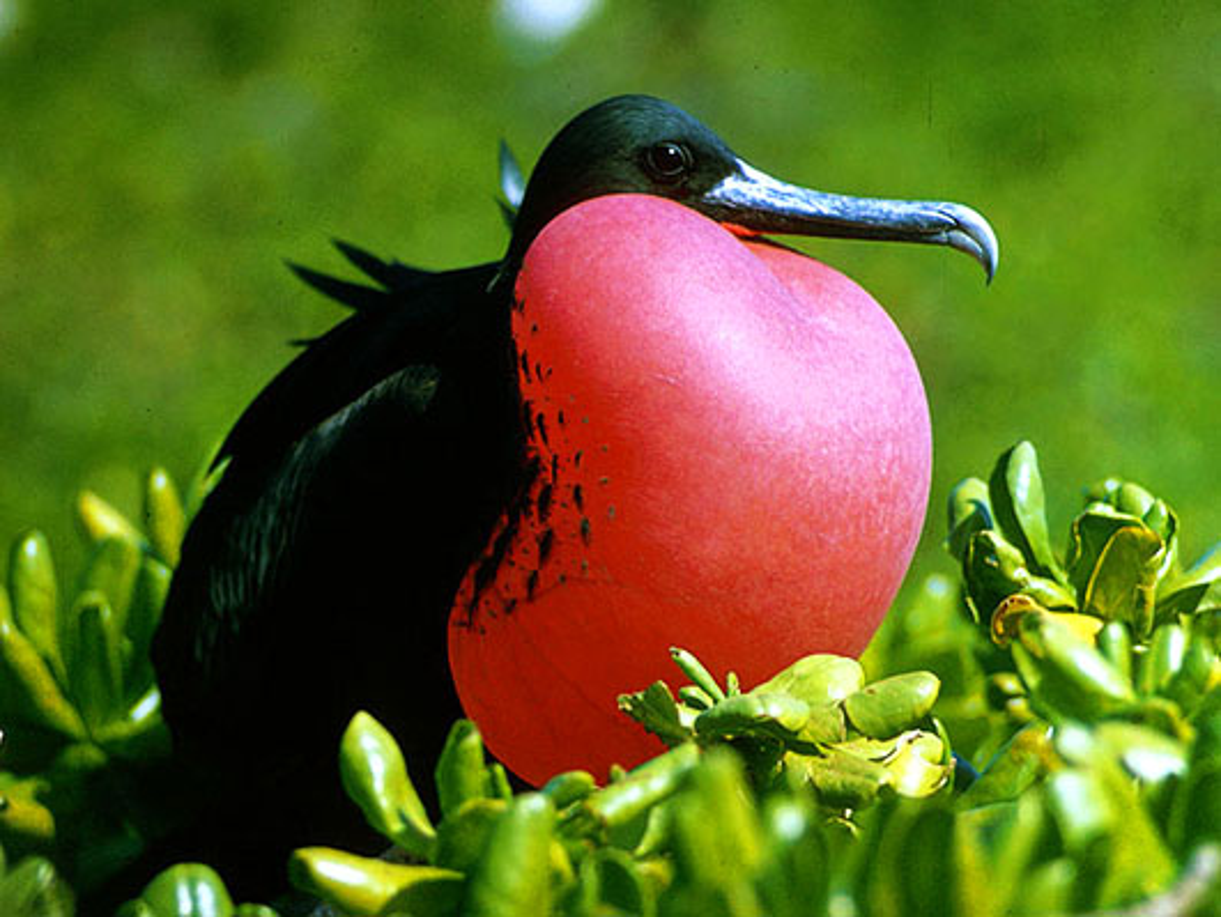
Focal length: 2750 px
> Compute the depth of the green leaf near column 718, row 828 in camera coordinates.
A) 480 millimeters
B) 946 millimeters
B)
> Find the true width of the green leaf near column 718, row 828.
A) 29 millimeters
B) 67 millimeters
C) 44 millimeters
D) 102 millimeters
A)
